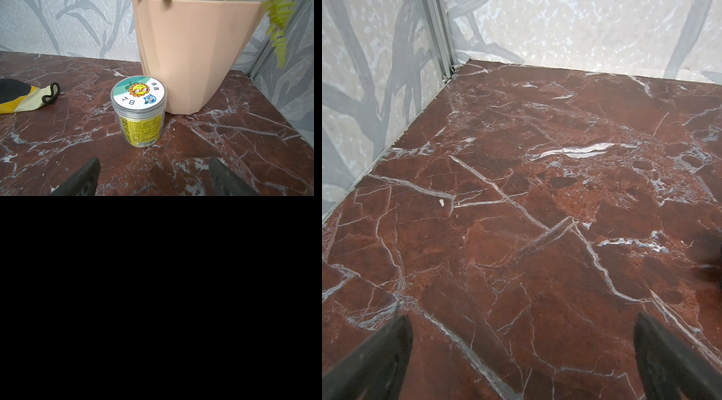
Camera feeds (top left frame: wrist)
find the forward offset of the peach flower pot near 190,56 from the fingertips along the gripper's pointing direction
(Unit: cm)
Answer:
9.1 cm
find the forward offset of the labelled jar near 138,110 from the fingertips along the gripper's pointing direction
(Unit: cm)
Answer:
5.6 cm
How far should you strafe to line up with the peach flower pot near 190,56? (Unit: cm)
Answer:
right: 4.8 cm
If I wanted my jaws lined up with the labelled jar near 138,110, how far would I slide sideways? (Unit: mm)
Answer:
left: 20 mm
